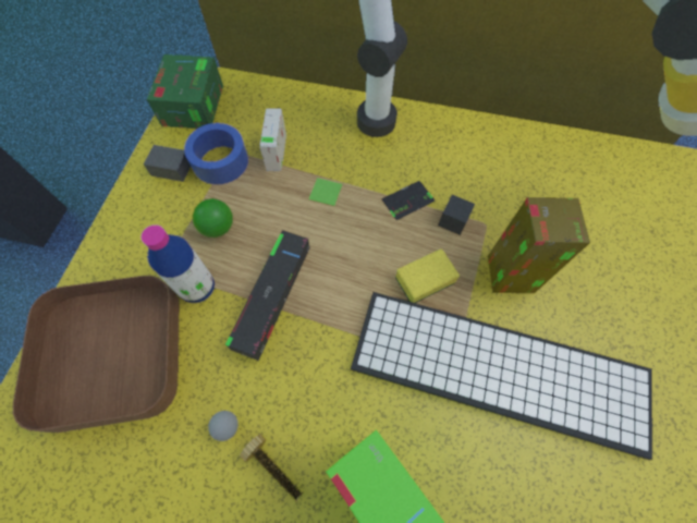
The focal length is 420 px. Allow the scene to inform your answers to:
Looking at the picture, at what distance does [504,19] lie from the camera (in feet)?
2.749

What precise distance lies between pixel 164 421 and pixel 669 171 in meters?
0.988

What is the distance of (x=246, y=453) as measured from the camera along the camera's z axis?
56.5 cm

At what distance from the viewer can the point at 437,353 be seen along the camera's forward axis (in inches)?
25.19

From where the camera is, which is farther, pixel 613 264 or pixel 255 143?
pixel 255 143

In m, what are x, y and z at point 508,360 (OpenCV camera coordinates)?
(0.239, 0.148, 0.636)

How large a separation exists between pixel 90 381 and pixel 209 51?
7.066ft

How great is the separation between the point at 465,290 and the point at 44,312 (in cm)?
67.6

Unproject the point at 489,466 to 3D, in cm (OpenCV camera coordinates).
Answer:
(19.7, 28.6, 59.1)

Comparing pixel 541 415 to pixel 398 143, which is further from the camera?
pixel 398 143

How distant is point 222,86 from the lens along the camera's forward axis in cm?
89.9

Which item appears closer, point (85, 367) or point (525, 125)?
point (85, 367)

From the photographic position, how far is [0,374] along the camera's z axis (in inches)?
61.38

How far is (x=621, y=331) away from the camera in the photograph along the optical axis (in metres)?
0.675

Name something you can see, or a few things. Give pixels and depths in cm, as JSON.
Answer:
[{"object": "bottle", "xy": [178, 265], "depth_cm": 58.0}, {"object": "card", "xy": [407, 199], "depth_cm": 77.7}, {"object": "tile", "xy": [326, 192], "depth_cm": 78.2}, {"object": "block", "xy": [167, 163], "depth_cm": 76.9}]

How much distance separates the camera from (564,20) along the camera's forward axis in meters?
0.814

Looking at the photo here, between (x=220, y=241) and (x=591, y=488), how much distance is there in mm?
675

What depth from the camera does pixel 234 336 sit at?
2.066 feet
